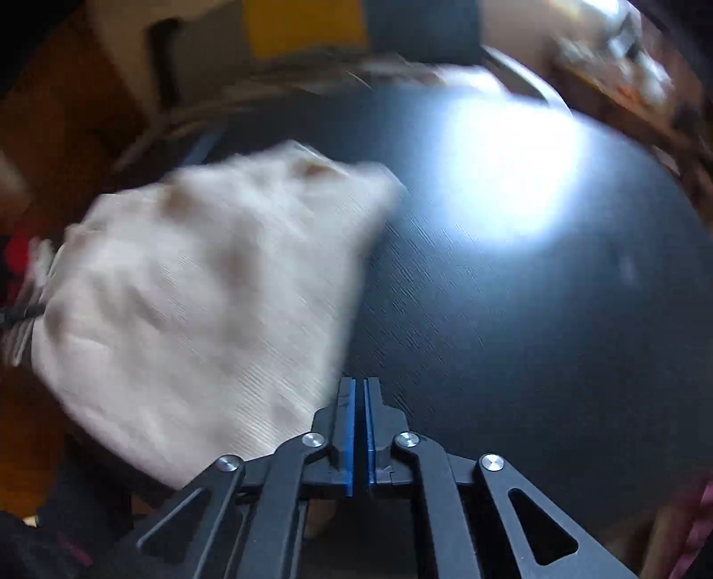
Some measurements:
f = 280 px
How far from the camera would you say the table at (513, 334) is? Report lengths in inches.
It's 6.5 inches away.
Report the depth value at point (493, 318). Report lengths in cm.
I'd estimate 17.2 centimeters.
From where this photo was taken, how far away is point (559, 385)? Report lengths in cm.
I'd say 14.2 centimeters.
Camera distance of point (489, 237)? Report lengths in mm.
It's roughly 202 millimeters from the lens.
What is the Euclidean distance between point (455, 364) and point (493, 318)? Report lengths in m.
0.044 meters
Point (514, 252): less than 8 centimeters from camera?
No.
